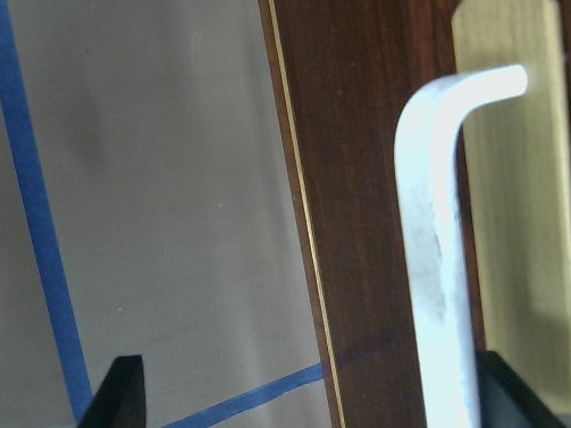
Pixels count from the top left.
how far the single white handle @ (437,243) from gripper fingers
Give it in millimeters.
About 60 millimeters.
